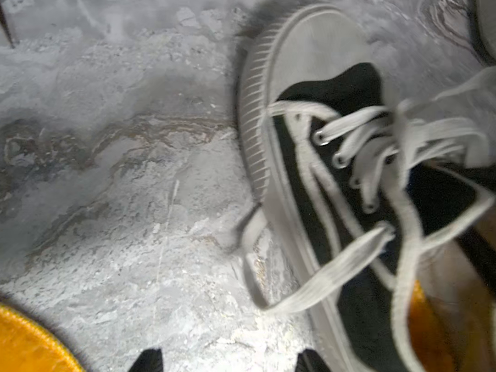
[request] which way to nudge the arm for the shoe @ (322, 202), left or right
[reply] right
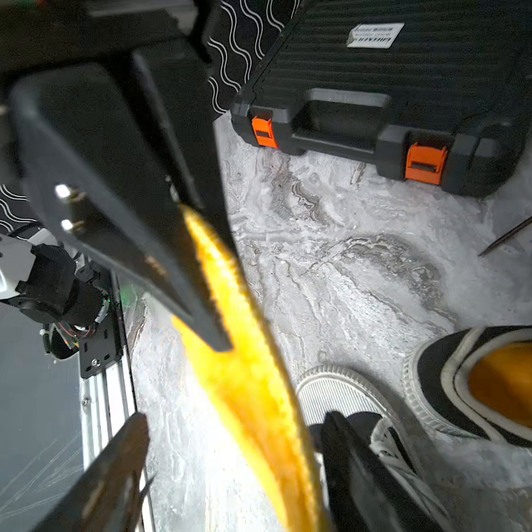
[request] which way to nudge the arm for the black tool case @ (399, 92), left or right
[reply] right
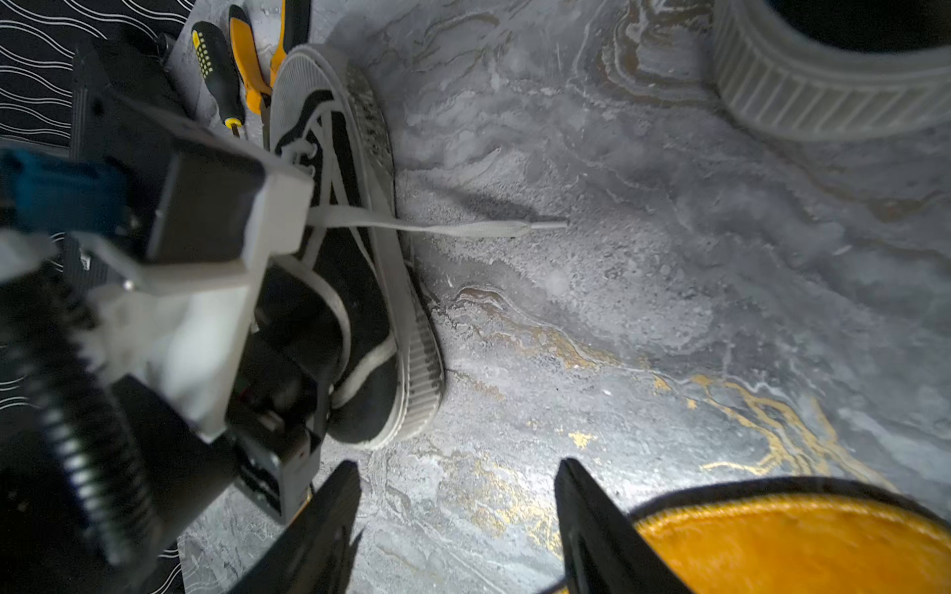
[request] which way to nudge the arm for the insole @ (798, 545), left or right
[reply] right
